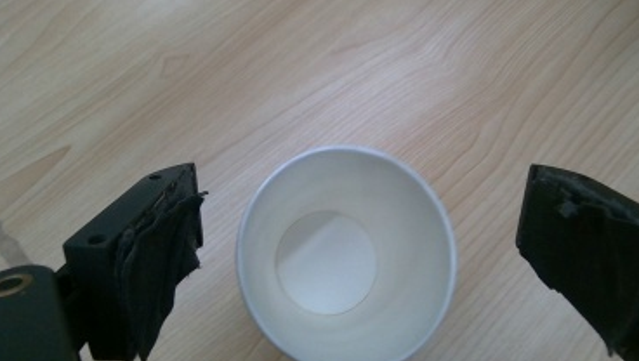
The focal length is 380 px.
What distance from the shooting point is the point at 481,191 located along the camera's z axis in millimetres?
214

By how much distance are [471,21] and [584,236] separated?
209 mm

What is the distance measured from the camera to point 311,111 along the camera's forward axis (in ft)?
0.723

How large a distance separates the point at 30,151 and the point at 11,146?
0.011 m

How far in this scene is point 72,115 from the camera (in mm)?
211

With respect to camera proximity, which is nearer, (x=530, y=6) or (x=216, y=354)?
(x=216, y=354)

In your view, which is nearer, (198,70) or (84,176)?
(84,176)

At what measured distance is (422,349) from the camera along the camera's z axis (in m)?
0.191

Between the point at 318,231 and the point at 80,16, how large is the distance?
0.195 m

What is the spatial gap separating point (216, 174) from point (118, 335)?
0.475ft

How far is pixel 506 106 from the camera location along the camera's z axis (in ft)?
0.750

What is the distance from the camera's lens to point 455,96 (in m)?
0.229

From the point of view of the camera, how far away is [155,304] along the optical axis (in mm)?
75

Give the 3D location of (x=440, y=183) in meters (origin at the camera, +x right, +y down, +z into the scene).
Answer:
(0.069, 0.001, 0.214)

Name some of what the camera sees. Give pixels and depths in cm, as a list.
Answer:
- cup (348, 259): 20.0 cm

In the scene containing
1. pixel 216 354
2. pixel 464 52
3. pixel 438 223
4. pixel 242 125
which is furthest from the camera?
pixel 464 52

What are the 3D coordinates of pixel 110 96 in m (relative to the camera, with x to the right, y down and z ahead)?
(-0.120, -0.048, 0.216)

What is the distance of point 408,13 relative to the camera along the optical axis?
0.794 ft
